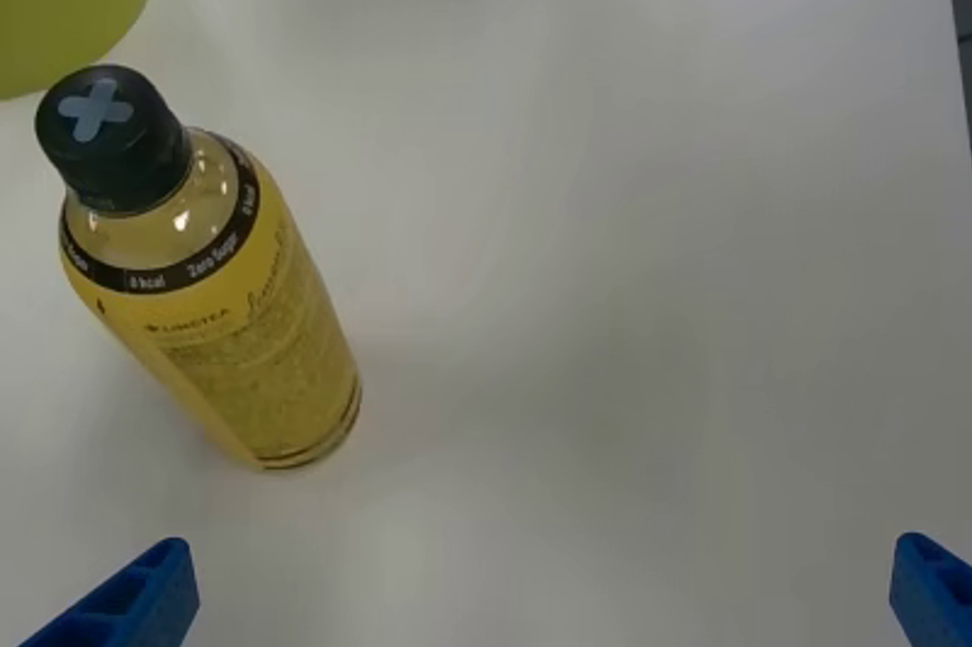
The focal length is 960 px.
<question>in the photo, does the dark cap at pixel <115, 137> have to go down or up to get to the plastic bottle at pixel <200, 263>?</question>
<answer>Down</answer>
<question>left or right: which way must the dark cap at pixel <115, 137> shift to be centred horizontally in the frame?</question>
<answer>Right</answer>
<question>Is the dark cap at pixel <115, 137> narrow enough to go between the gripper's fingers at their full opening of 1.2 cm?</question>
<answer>No</answer>
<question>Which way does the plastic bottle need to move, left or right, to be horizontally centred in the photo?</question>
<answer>Right</answer>
